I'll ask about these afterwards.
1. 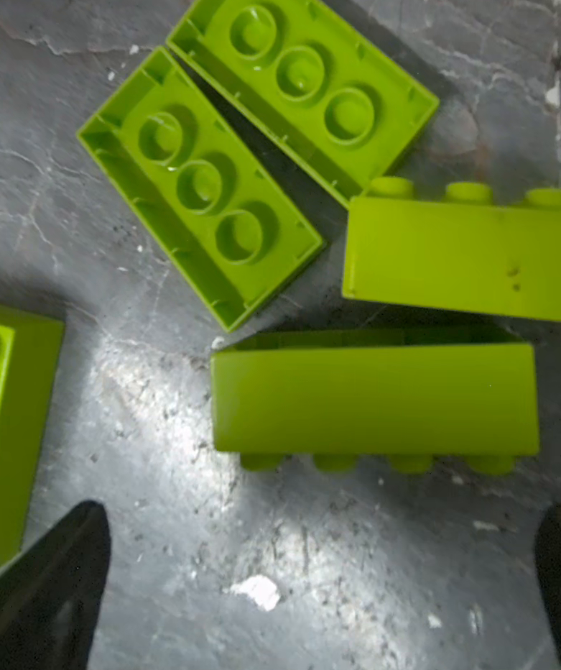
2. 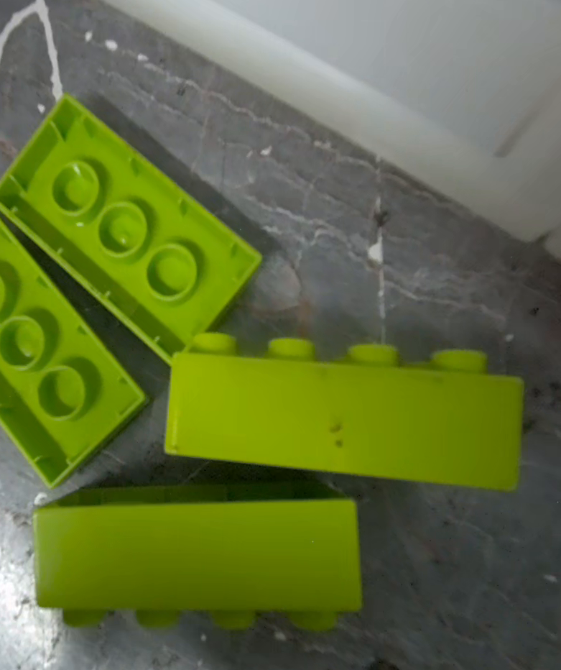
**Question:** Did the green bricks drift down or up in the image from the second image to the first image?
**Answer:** up

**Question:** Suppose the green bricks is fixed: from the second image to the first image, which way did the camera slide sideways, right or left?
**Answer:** left

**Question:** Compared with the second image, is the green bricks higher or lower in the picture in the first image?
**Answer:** higher

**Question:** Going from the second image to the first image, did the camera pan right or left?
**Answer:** left

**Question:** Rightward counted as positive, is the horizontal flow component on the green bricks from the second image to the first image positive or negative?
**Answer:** positive

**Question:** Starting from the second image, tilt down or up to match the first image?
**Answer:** down

